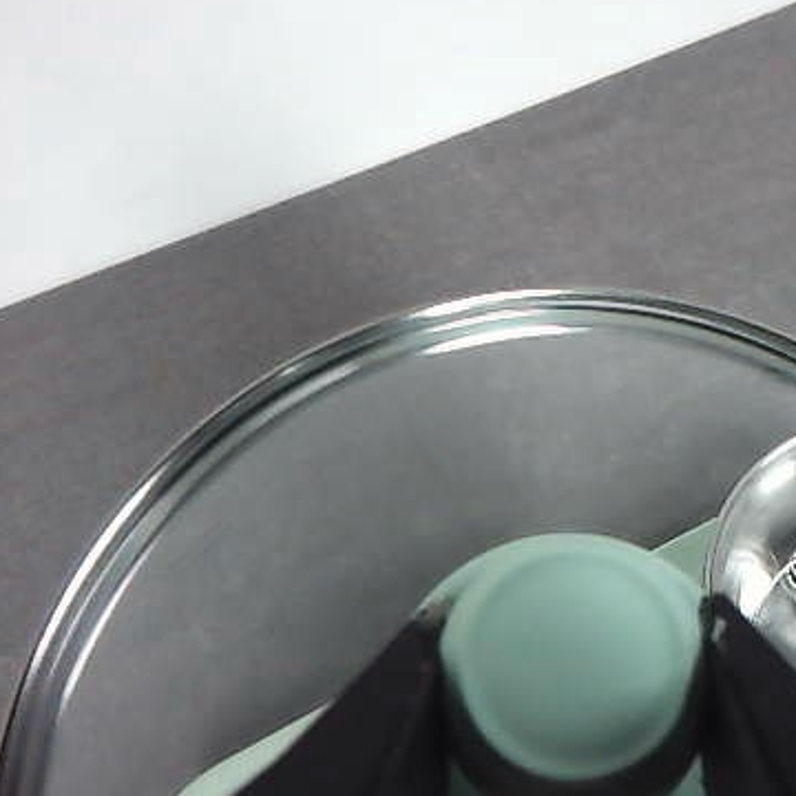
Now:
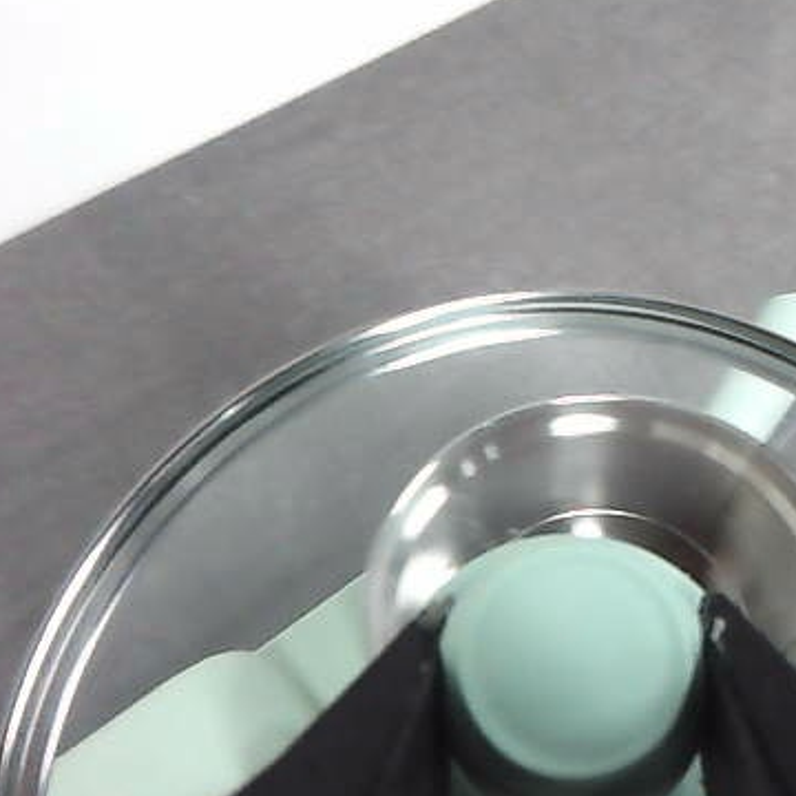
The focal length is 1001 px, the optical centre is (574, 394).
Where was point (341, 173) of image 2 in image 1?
[615, 167]
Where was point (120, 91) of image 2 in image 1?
[430, 65]
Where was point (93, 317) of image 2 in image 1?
[379, 276]
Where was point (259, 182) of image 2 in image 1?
[537, 166]
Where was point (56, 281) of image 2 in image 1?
[346, 238]
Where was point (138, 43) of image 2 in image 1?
[456, 21]
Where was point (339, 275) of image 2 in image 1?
[609, 265]
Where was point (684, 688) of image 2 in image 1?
moved
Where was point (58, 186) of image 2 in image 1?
[356, 149]
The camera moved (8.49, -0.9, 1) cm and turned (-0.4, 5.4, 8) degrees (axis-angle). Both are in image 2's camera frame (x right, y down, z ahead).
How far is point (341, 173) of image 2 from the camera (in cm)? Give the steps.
Same point in image 1: (615, 167)
Lens distortion: small
With the camera's turn undone = (615, 167) rotated by (0.4, -5.4, -8) degrees = (488, 162)
Disparity in x = 488 − 341 = 147 px
Pixels from centre = 488 − 574 = -86 px
Depth = (focal length × move right − pixels from centre × move ahead) / disparity = (1001 × 8.49 − (-86) × 1) / 147 = (8498.49 − (-86)) / 147 = 8584.49 / 147 = 58.4 cm
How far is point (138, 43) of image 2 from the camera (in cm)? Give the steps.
Same point in image 1: (456, 21)
Lens distortion: small
With the camera's turn undone = (456, 21) rotated by (0.4, -5.4, -8) degrees = (306, 33)
Disparity in x = 306 − 138 = 168 px
Pixels from centre = 306 − 574 = -268 px
Depth = (focal length × move right − pixels from centre × move ahead) / disparity = (1001 × 8.49 − (-268) × 1) / 168 = (8498.49 − (-268)) / 168 = 8766.49 / 168 = 52.2 cm
